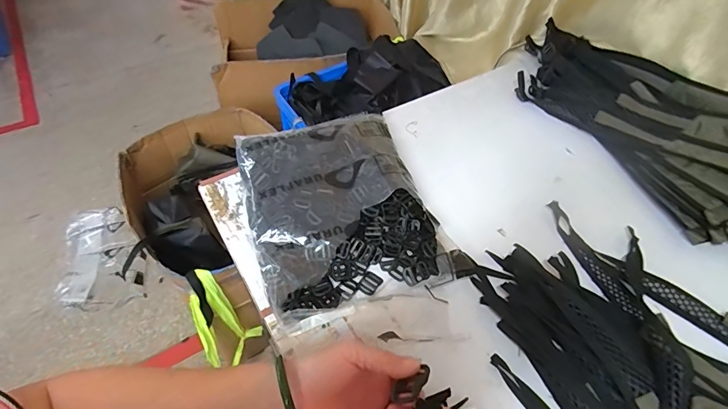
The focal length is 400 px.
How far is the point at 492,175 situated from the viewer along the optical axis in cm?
69.8

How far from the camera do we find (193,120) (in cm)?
112.3

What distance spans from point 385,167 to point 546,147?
0.33 metres

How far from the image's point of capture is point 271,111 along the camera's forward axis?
1276 millimetres

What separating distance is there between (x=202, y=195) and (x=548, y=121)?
0.65m

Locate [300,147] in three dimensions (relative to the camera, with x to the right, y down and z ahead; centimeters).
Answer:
(-10.2, -9.2, 64.9)

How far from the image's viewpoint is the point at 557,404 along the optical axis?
1.551 ft

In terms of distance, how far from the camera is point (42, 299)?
124.2 cm

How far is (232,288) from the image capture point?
2.930 ft

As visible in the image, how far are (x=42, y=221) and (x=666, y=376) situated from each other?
1794 mm

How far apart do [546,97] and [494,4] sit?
403 mm

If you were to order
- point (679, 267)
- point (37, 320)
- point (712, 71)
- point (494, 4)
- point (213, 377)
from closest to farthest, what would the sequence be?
point (213, 377) → point (679, 267) → point (712, 71) → point (494, 4) → point (37, 320)

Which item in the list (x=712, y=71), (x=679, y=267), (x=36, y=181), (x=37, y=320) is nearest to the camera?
(x=679, y=267)

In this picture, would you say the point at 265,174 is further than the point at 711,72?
No

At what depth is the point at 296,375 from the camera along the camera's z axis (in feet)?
1.10

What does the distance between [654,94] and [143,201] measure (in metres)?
1.25

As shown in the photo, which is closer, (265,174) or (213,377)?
(213,377)

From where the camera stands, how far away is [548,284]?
1.686ft

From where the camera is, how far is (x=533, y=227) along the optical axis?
0.63 meters

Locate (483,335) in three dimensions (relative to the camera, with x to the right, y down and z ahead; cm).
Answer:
(15.4, 16.9, 52.2)

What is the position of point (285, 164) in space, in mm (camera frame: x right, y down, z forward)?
(-122, -63, 628)

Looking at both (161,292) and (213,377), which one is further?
(161,292)

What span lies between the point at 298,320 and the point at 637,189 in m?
0.59
